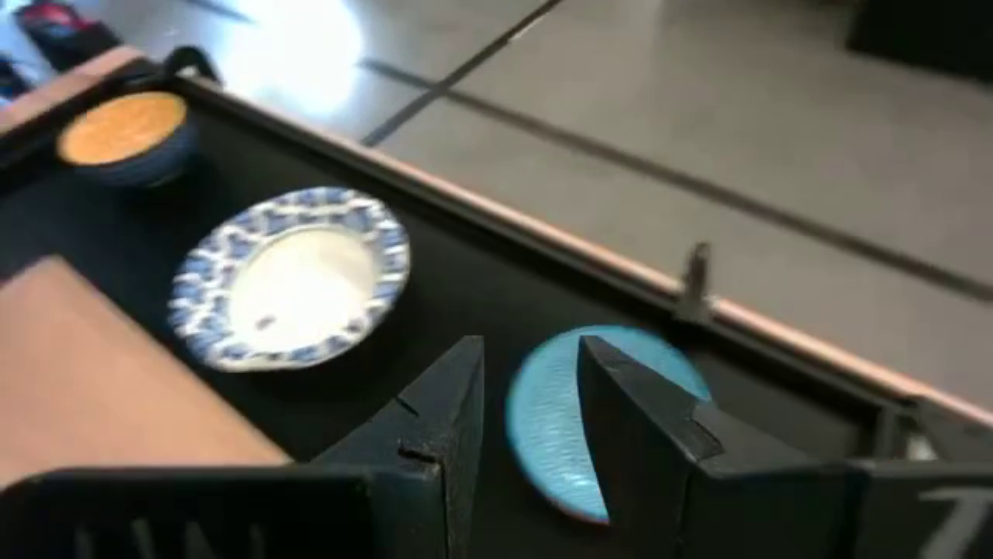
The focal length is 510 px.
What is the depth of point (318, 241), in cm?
40.8
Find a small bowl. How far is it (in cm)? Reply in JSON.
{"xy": [129, 140], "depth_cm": 43.4}
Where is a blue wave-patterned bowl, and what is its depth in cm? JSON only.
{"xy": [290, 280], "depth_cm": 39.0}
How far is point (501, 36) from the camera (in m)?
2.063
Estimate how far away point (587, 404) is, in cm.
9.6
